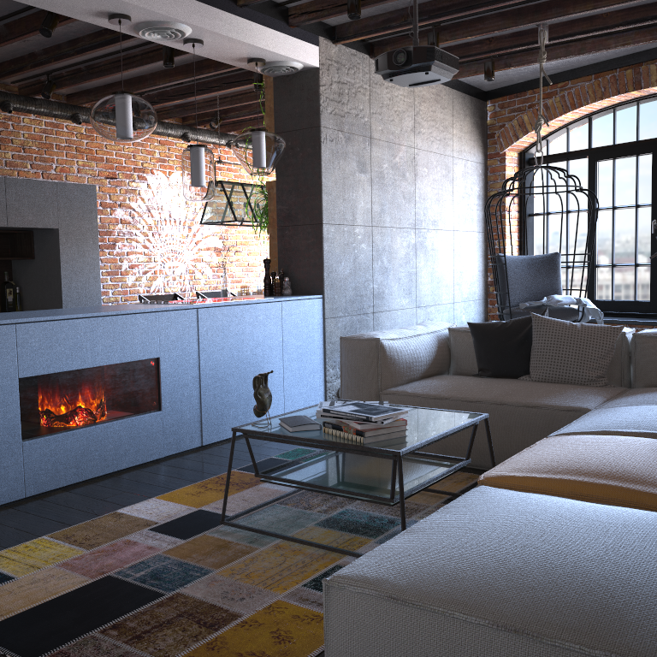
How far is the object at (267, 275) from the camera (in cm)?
548.9
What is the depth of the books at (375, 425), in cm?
286.0
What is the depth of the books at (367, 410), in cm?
284.8
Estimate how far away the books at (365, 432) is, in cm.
285.0
